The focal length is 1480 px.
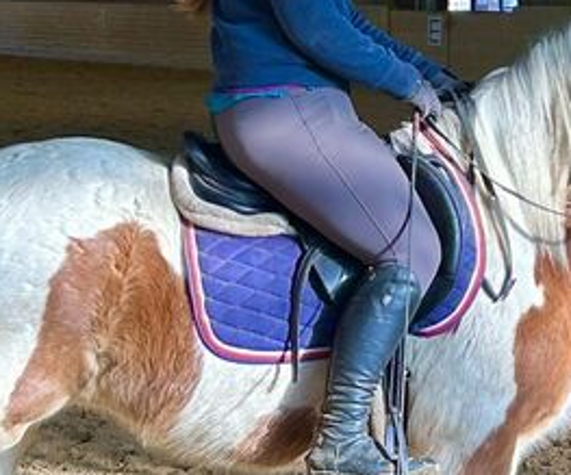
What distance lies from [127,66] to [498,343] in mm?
21706

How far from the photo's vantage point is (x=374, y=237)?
9.23ft

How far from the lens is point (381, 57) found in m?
2.79

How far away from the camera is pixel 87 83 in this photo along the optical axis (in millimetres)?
19971

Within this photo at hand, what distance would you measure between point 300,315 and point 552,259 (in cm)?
53

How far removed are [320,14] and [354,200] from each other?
1.18 feet

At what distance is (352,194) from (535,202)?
40 centimetres

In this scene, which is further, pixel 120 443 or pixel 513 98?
pixel 120 443

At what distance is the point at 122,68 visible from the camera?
23509mm

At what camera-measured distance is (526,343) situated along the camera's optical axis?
291 centimetres

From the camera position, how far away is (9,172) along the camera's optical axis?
2889 millimetres

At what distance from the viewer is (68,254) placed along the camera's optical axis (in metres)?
2.80

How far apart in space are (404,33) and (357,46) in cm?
1913

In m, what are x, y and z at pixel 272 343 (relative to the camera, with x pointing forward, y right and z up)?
(2.86, -0.02, -0.21)

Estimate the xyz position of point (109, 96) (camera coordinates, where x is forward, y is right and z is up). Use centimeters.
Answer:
(1775, -209, 168)

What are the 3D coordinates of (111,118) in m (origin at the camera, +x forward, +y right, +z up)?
(14.83, -1.72, 1.19)

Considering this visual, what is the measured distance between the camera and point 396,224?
283 centimetres

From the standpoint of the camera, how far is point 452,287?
288cm

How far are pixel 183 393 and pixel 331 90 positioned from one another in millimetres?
650

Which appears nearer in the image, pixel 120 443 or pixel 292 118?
pixel 292 118

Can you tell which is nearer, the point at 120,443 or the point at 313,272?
the point at 313,272
